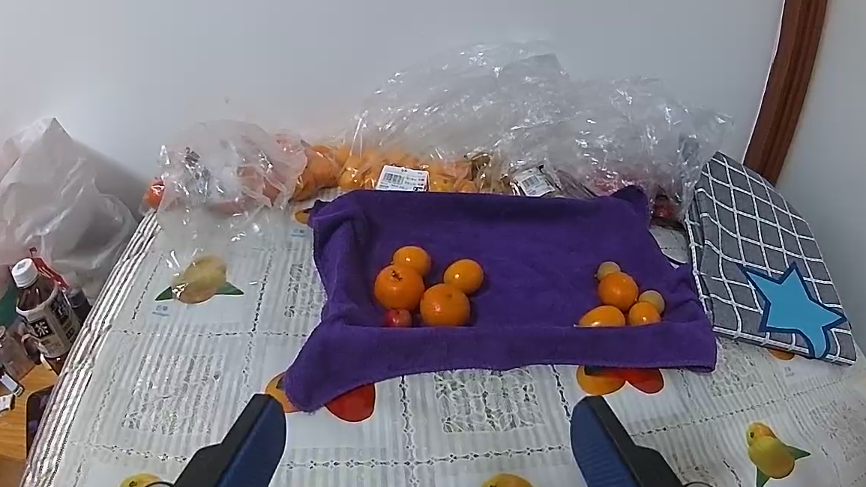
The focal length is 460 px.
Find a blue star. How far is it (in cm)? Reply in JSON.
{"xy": [792, 310], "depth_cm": 41.0}
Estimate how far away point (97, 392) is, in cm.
29.9
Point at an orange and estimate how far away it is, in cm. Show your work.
Pixel: (396, 286)
Opposite edges: (374, 286), (423, 288)
Size in pixels = √((423 − 374)² + (288 − 286)²) = 49 px
Real size ≈ 4.1 cm
Depth = focal length × real size ÷ size in pixels = 460 × 4.1 ÷ 49 = 38.5 cm
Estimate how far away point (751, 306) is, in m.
0.41
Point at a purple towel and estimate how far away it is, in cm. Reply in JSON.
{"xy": [537, 249], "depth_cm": 48.9}
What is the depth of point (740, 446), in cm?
30.8
